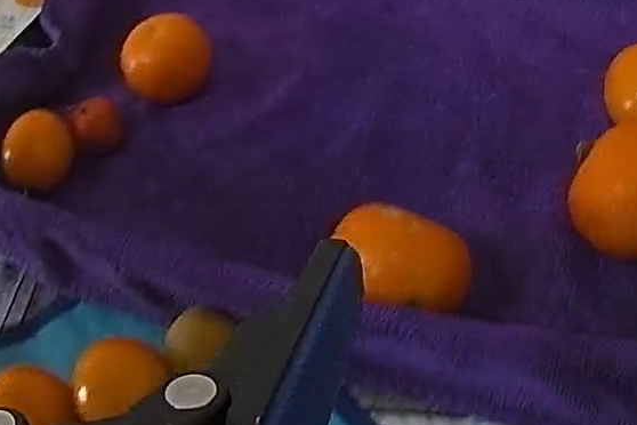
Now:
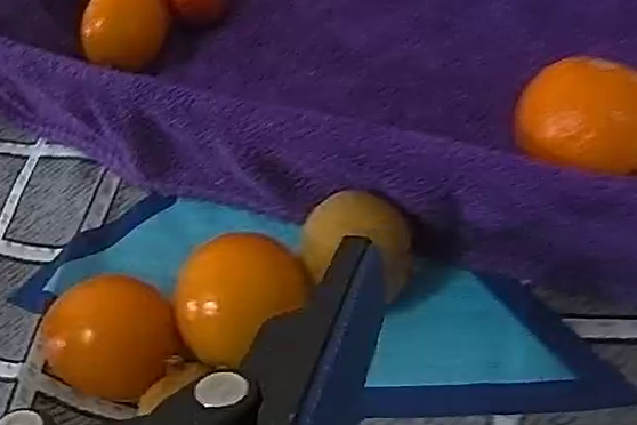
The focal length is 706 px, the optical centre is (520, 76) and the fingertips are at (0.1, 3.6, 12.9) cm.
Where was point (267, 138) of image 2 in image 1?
[140, 262]
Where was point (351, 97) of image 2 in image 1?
[212, 226]
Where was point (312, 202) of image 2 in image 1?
[174, 314]
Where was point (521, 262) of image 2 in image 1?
[334, 367]
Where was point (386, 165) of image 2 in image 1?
[222, 289]
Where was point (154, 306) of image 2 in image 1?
[60, 391]
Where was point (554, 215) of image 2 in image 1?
[355, 333]
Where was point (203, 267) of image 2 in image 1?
[95, 363]
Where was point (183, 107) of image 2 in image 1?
[76, 233]
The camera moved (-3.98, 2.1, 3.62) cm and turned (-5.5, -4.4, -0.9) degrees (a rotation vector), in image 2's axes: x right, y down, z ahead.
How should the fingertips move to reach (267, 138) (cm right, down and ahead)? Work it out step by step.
Match in image 1: (140, 262)
Lens distortion: too large to triangulate
Estimated depth ≈ 15.8 cm
Right of the camera ≈ -5.9 cm
Down from the camera ≈ 1.5 cm
From the fingertips = (right, down, depth) − fingertips = (-5.9, 1.5, 15.8) − (0.1, 3.6, 12.9) = (-6.0, -2.1, 2.9) cm
Is that point where the fingertips would close? no
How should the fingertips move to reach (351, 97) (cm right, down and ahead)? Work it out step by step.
Match in image 1: (212, 226)
Lens distortion: too large to triangulate
Estimated depth ≈ 20.2 cm
Right of the camera ≈ -5.0 cm
Down from the camera ≈ 0.6 cm
From the fingertips = (right, down, depth) − fingertips = (-5.0, 0.6, 20.2) − (0.1, 3.6, 12.9) = (-5.1, -3.0, 7.3) cm
Is that point where the fingertips would close? no
